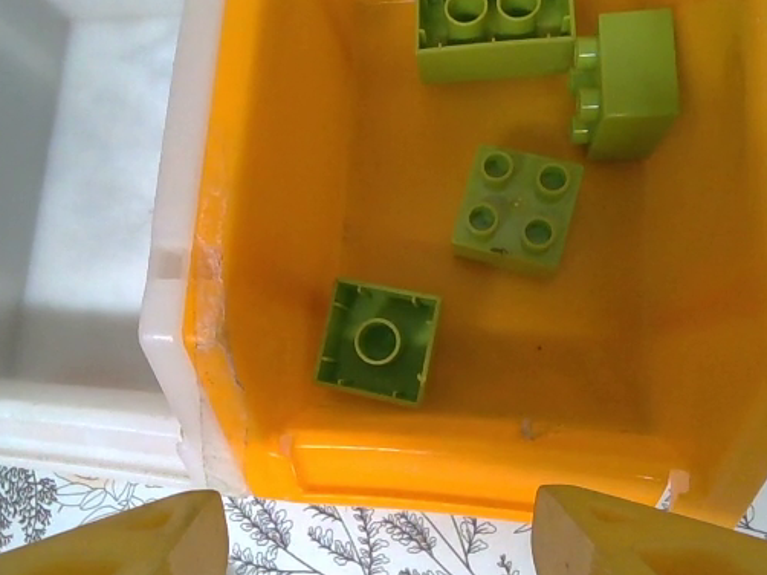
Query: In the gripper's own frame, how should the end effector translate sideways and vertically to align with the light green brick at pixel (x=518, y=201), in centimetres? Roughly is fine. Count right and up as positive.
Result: 4, 2
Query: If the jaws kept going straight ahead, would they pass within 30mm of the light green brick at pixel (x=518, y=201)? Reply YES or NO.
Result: NO
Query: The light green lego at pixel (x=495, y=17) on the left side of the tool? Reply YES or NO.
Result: NO
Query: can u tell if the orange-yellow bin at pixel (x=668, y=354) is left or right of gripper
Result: right
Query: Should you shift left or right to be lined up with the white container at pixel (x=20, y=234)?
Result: left
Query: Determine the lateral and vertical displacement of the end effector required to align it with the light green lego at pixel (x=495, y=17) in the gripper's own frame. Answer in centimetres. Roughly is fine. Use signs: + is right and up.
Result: 4, 7
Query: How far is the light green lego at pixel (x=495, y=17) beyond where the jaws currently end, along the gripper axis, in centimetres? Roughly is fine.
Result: 13
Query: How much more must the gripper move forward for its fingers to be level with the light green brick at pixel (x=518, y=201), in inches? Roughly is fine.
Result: 4
